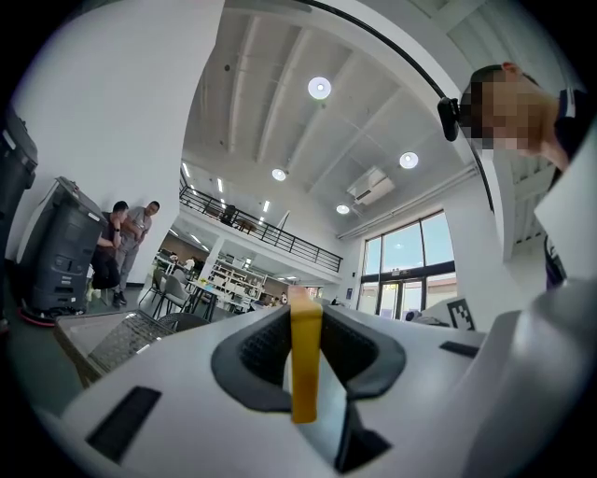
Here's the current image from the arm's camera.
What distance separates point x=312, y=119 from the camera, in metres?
3.636 metres.

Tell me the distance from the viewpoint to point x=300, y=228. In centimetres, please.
676.3 centimetres.

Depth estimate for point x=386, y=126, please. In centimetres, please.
313.9 centimetres.

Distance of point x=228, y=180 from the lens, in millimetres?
5820 millimetres.

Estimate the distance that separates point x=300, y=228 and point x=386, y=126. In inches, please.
206.8 inches.

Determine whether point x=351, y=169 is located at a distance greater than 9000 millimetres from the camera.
No.

